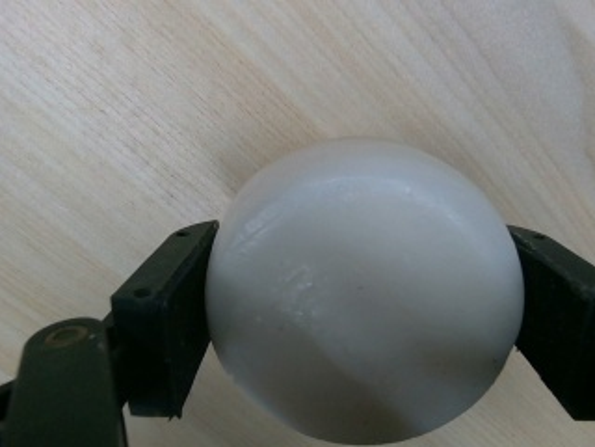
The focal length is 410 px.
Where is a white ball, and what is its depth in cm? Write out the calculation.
Position in the image: (365, 298)
Endpoints: (207, 291), (521, 291)
Size in pixels = 521 - 207 = 314 px
True size: about 6.1 cm
Depth = focal length * true size / size in pixels = 410 * 6.1 / 314 = 8.0 cm
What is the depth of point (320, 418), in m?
0.08
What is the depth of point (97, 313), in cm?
14.3
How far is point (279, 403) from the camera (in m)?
0.08
